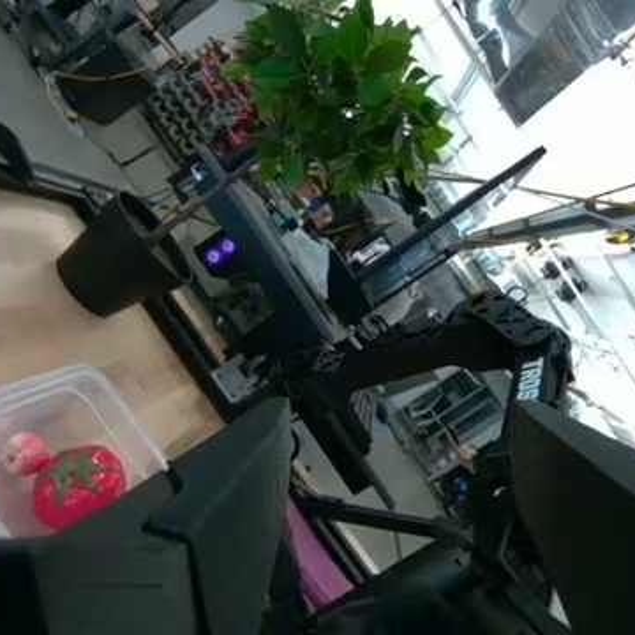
Under 600 mm from my fingertips to the red tomato-like ball seen at <82, 482>? (Y/N) Y.
